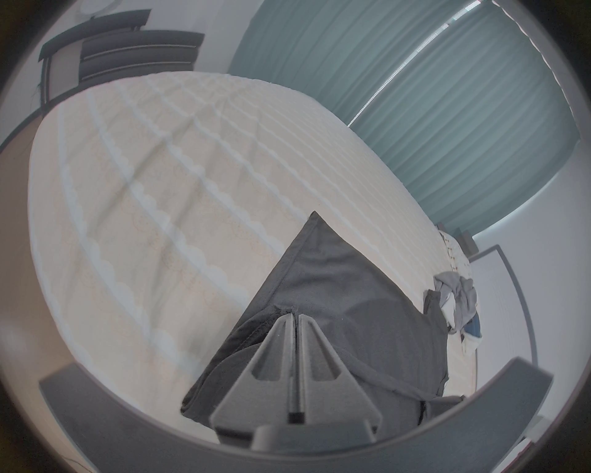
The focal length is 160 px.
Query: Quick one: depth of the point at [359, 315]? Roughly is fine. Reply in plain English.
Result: The point at [359, 315] appears at a camera distance of 202 millimetres.
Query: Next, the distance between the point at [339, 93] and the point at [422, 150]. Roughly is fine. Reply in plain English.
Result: The distance of the point at [339, 93] from the point at [422, 150] is about 873 millimetres.
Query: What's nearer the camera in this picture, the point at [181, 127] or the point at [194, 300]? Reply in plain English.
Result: Measured from the camera, the closer of the point at [181, 127] and the point at [194, 300] is the point at [194, 300].
